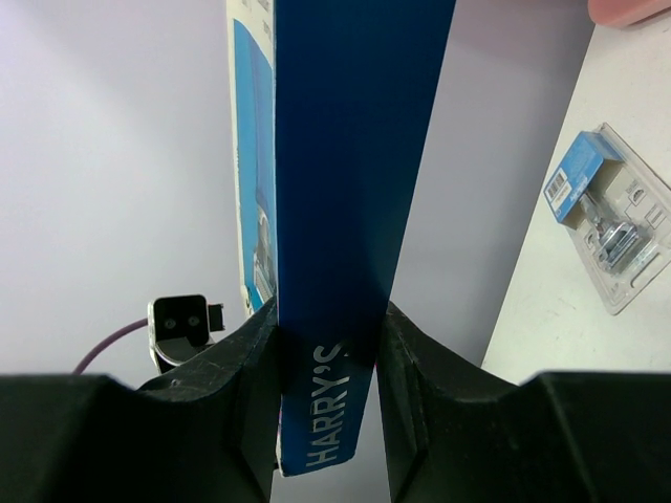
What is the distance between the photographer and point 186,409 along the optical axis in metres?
0.051

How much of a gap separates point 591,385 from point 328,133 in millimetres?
69

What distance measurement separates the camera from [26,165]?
571mm

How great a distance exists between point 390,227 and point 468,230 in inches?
20.69

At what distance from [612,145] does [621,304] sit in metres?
0.168

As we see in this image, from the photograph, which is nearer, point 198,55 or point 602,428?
point 602,428

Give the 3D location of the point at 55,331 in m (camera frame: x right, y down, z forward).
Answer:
(-0.424, 0.124, 0.622)

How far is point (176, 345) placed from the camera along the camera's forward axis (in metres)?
0.315

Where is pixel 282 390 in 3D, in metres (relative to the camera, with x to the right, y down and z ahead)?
(-0.016, 0.044, 0.130)

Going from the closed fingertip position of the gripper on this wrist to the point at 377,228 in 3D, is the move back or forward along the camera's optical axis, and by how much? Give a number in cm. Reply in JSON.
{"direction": "back", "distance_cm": 4.4}

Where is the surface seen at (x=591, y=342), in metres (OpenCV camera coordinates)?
(0.238, 0.085, 0.376)

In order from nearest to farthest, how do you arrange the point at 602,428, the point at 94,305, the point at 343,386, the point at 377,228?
the point at 602,428, the point at 377,228, the point at 343,386, the point at 94,305

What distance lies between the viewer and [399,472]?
9.0 centimetres

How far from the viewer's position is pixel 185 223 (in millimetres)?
589

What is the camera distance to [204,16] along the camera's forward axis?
1.769 ft

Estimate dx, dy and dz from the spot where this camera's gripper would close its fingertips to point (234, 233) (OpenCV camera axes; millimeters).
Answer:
(-139, -43, 442)

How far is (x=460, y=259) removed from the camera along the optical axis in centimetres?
60.7

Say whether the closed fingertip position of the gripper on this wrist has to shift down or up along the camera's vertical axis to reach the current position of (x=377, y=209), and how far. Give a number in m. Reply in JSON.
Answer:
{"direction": "up", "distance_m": 0.029}

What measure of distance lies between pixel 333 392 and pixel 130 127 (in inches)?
21.79

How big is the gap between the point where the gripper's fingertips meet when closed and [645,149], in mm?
374

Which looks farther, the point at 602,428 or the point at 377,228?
the point at 377,228

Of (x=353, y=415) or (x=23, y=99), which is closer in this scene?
(x=353, y=415)

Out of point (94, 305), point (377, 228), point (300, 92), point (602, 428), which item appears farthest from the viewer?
point (94, 305)

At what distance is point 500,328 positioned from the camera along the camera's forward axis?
1.834ft

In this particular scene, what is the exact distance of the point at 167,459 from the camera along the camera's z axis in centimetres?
5.3

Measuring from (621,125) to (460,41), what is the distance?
0.242 m
